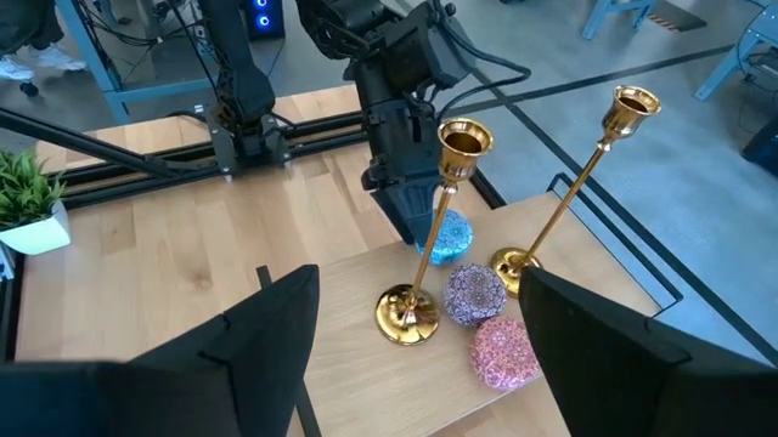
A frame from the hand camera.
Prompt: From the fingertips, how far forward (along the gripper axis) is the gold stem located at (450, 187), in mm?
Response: roughly 151 mm

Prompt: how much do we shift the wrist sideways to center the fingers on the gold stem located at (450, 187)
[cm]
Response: right by 3.0 cm

